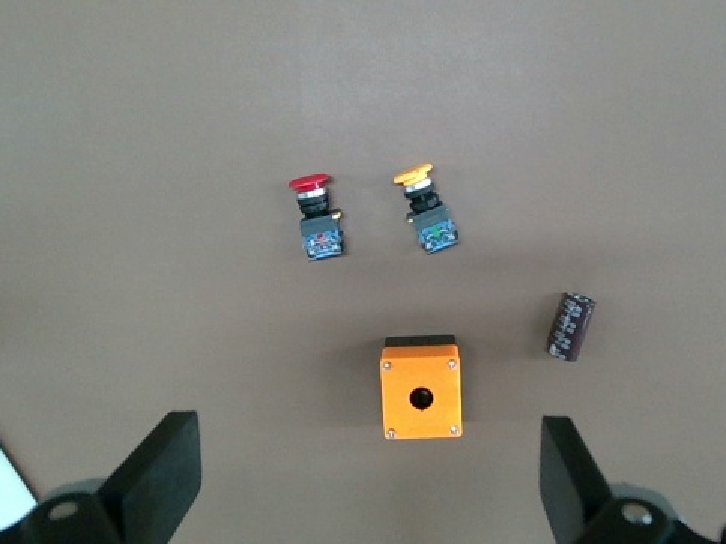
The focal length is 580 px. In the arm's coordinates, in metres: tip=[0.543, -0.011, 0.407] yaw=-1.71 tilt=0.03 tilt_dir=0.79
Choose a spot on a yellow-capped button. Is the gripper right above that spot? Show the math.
Yellow-capped button: pixel (415, 175)
Going straight down, the gripper lands at: (410, 239)
Error right in the image ~ 0.006 m
Error up in the image ~ 0.063 m
Image right, in the arm's axes = (cos(yaw), sin(yaw)) = (cos(-1.71), sin(-1.71)) = (-0.139, -0.990)
Image up, in the arm's axes = (-sin(yaw), cos(yaw)) = (0.990, -0.139)
Move = error right * image right + error up * image up = 0.006 * (-0.139, -0.990) + 0.063 * (0.990, -0.139) = (0.062, -0.015) m
Target = tip + move = (0.543, -0.011) + (0.062, -0.015) = (0.605, -0.026) m
Distance to move = sqrt(0.062**2 + (-0.015)**2) = 0.064 m
Lined up (within 0.02 m)? 0.064 >= 0.02, so no
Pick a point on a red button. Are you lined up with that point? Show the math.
Red button: pixel (311, 182)
Going straight down, the gripper lands at: (410, 239)
Error right in the image ~ -0.090 m
Error up in the image ~ 0.058 m
Image right, in the arm's axes = (cos(yaw), sin(yaw)) = (cos(-1.71), sin(-1.71)) = (-0.139, -0.990)
Image up, in the arm's axes = (-sin(yaw), cos(yaw)) = (0.990, -0.139)
Move = error right * image right + error up * image up = -0.090 * (-0.139, -0.990) + 0.058 * (0.990, -0.139) = (0.070, 0.081) m
Target = tip + move = (0.543, -0.011) + (0.070, 0.081) = (0.613, 0.070) m
Distance to move = sqrt(0.070**2 + 0.081**2) = 0.107 m
Lined up (within 0.02 m)? 0.107 >= 0.02, so no
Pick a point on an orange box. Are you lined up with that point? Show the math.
Orange box: pixel (421, 404)
Going straight down, the gripper lands at: (410, 239)
Error right in the image ~ 0.009 m
Error up in the image ~ -0.149 m
Image right, in the arm's axes = (cos(yaw), sin(yaw)) = (cos(-1.71), sin(-1.71)) = (-0.139, -0.990)
Image up, in the arm's axes = (-sin(yaw), cos(yaw)) = (0.990, -0.139)
Move = error right * image right + error up * image up = 0.009 * (-0.139, -0.990) + (-0.149) * (0.990, -0.139) = (-0.149, 0.012) m
Target = tip + move = (0.543, -0.011) + (-0.149, 0.012) = (0.394, 0.001) m
Distance to move = sqrt((-0.149)**2 + 0.012**2) = 0.149 m
Lined up (within 0.02 m)? 0.149 >= 0.02, so no
